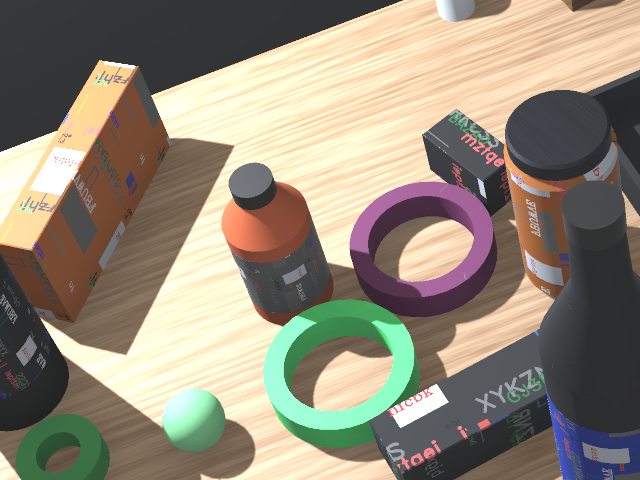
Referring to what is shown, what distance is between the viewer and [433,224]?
116.1cm

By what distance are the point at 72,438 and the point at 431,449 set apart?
0.26 m

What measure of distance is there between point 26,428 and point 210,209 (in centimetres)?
21.9

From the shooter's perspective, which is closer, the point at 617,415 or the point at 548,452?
the point at 617,415

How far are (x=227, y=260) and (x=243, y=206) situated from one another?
13.4 cm

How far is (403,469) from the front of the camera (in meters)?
1.00

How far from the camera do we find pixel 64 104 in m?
1.65

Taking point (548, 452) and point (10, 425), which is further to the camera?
point (10, 425)

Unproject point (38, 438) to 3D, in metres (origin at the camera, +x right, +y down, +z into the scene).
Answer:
(-0.194, 0.137, 1.095)

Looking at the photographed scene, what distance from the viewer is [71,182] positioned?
1137mm

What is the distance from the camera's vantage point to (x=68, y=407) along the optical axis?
3.707 feet

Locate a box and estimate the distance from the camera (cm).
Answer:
[84,191], 115.5 cm

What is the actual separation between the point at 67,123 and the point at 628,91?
413 millimetres

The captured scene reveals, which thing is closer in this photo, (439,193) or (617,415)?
(617,415)

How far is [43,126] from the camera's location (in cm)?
165.9

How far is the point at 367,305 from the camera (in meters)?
1.10

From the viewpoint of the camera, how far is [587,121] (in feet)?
3.28

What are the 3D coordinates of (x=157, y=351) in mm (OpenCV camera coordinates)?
(-117, 80, 1143)
